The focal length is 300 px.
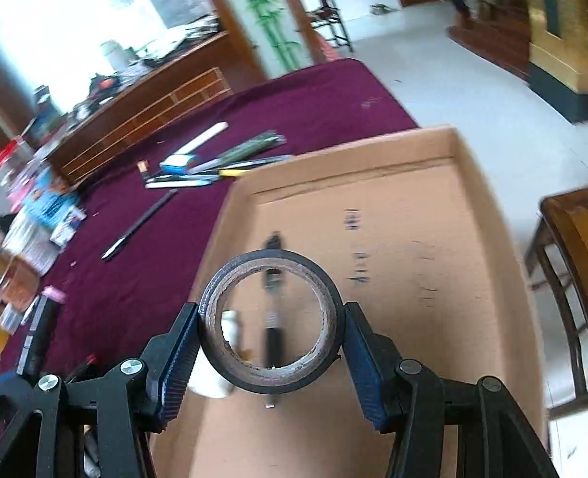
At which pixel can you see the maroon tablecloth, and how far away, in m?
(314, 102), 0.400 m

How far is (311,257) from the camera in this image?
0.736 feet

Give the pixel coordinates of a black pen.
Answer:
(136, 226)

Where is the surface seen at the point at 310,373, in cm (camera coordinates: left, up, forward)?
(-0.7, -5.2, 10.7)

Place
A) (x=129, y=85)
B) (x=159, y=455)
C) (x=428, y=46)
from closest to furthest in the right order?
1. (x=159, y=455)
2. (x=129, y=85)
3. (x=428, y=46)

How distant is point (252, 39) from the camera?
3.250 feet

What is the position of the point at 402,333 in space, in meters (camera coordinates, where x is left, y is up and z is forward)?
(-0.065, -0.056, 0.162)

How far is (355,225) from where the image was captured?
22.7cm

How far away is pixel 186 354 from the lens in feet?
0.290

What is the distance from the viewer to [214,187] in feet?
1.167

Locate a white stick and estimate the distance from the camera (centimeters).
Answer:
(203, 137), 45.3 centimeters

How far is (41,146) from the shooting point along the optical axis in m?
0.999

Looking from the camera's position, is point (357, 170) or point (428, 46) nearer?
point (357, 170)

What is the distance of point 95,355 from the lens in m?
0.248

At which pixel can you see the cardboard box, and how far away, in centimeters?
(434, 343), 15.0 centimeters

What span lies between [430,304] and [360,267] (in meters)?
0.057

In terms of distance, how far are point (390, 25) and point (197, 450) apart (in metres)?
4.023

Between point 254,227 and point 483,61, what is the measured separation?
2.530m

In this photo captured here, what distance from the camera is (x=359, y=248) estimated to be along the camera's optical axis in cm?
21.2

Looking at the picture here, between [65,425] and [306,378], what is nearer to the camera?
[65,425]

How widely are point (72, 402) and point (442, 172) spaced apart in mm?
269
